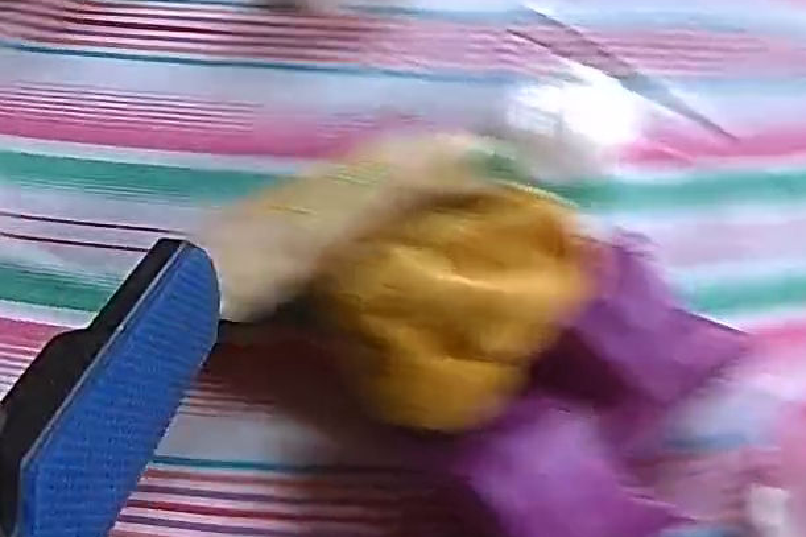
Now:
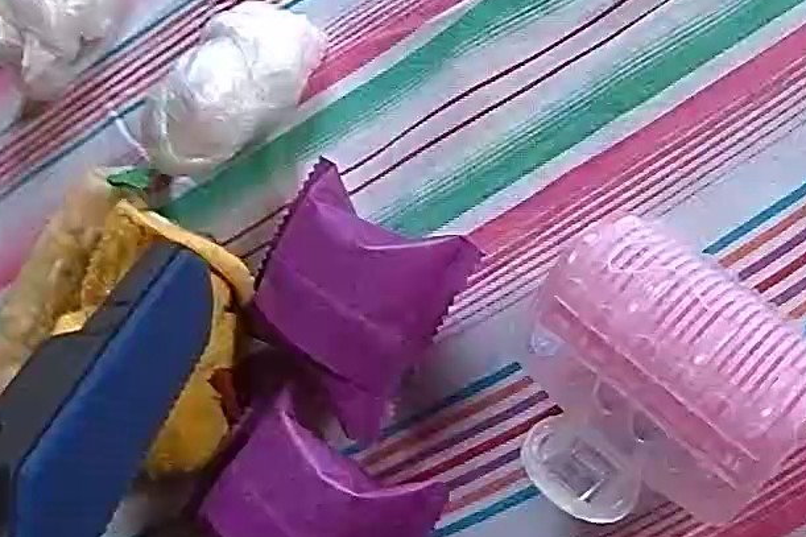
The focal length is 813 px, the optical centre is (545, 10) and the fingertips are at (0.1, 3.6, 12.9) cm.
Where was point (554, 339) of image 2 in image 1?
out of view
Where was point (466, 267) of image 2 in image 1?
[735, 356]
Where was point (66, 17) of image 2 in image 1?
out of view
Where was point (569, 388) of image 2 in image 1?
out of view
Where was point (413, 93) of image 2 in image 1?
[690, 207]
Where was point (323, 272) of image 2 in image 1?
[649, 317]
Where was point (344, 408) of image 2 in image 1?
[631, 423]
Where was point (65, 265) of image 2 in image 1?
[408, 201]
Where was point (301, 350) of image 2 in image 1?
[615, 368]
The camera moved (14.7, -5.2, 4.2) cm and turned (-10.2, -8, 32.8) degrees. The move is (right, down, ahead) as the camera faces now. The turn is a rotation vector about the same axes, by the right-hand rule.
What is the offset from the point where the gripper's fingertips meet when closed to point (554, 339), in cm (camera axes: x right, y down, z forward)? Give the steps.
In image 1: out of view, so can't triangulate
Depth ≈ 16.6 cm
Right of the camera ≈ 0.2 cm
Down from the camera ≈ 7.1 cm
From the fingertips = (right, down, depth) - fingertips = (0.2, 7.1, 16.6) - (0.1, 3.6, 12.9) = (0.1, 3.5, 3.7) cm
Would the fingertips close on that exact spot? no
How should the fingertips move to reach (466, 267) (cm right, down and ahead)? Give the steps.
In image 1: (735, 356)
Lens distortion: too large to triangulate
Depth ≈ 18.5 cm
Right of the camera ≈ -1.9 cm
Down from the camera ≈ 6.1 cm
From the fingertips = (right, down, depth) - fingertips = (-1.9, 6.1, 18.5) - (0.1, 3.6, 12.9) = (-2.0, 2.5, 5.6) cm
Would the fingertips close on that exact spot? no
